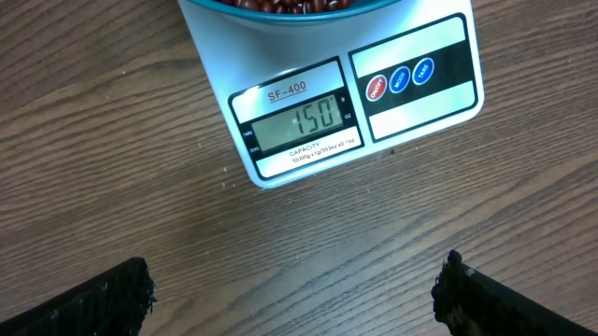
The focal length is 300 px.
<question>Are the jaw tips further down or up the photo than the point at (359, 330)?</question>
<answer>Up.</answer>
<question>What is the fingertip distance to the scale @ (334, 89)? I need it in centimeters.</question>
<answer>Approximately 11.6 centimeters.</answer>
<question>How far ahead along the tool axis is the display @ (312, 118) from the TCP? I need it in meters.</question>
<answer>Approx. 0.105 meters.</answer>
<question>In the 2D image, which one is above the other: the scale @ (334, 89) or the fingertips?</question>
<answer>The scale @ (334, 89).</answer>
